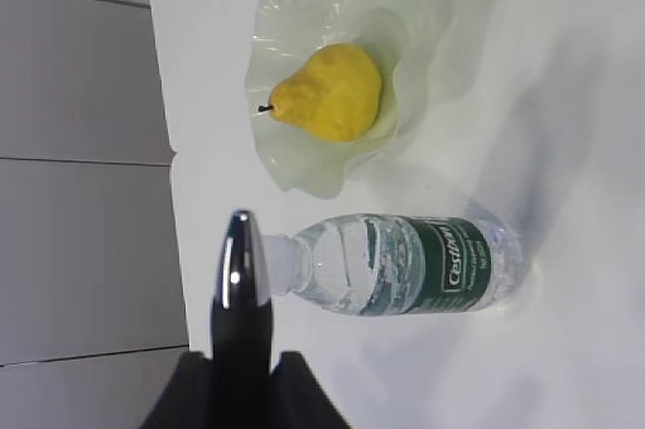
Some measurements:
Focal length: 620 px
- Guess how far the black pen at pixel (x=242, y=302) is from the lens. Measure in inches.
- 4.2 inches from the camera.
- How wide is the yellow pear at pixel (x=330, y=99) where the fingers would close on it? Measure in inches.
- Maybe 2.9 inches.
